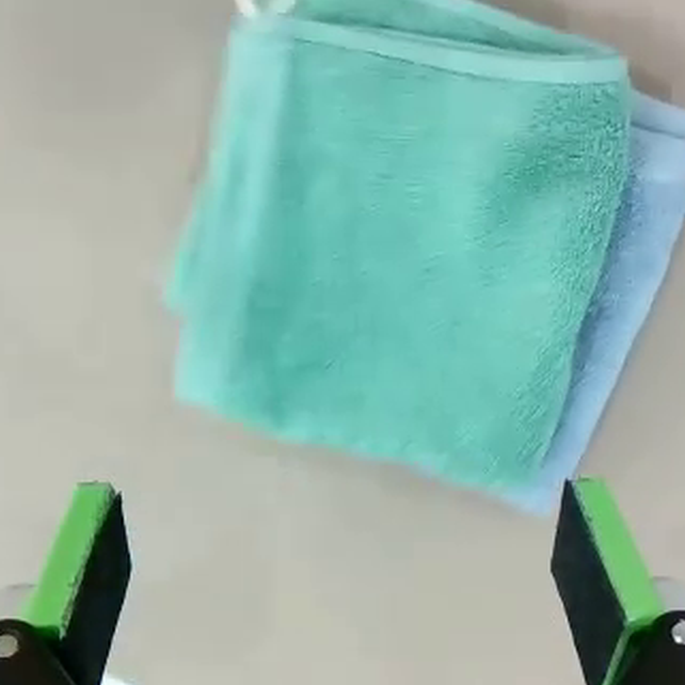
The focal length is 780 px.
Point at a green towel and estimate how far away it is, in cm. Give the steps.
Location: (400, 233)
Endpoints: (207, 170), (598, 275)
Apparent size = √((598 − 207)² + (275 − 170)²) = 405 px
Physical size ≈ 16.4 cm
Depth = focal length × physical size ÷ apparent size = 780 × 16.4 ÷ 405 = 31.6 cm
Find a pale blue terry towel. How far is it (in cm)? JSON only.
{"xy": [664, 141], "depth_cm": 27.8}
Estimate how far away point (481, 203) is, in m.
0.292
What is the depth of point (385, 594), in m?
0.388
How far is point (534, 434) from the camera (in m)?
0.302
